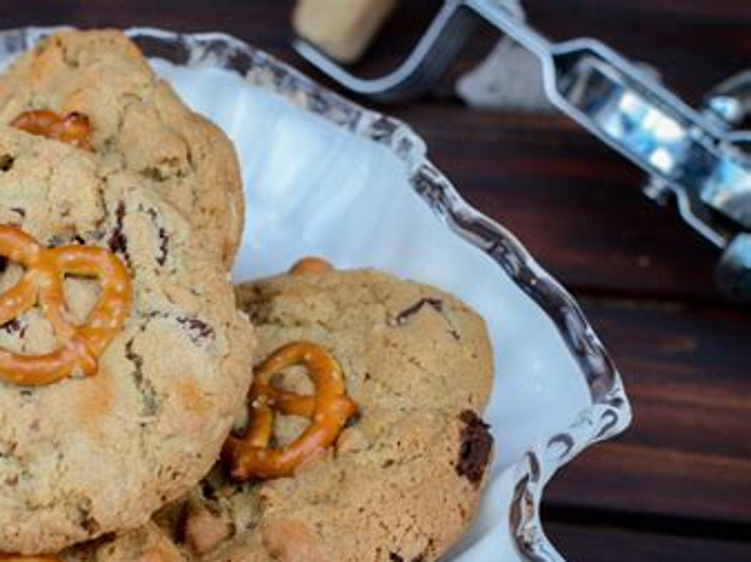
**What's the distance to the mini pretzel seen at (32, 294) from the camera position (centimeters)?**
33.9cm.

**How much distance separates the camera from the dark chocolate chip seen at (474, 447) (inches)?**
14.3in.

